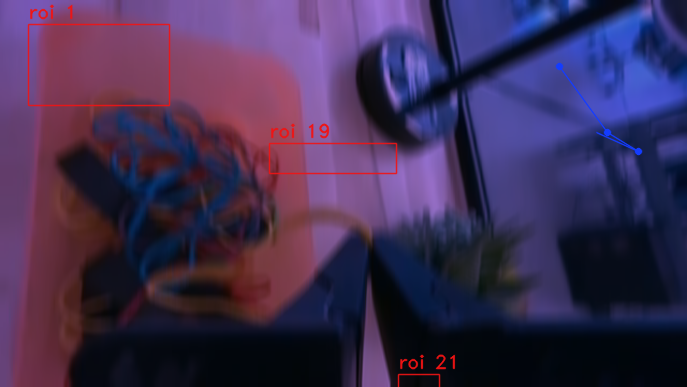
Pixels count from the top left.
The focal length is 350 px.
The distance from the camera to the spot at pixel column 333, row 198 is 30.1 cm.
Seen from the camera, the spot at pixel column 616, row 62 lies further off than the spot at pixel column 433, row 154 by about 345.4 cm.
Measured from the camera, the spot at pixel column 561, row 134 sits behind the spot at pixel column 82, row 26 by 262.0 cm.
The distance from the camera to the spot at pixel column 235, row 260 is 20.8 cm.
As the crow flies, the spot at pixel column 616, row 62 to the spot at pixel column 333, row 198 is 489.9 cm.
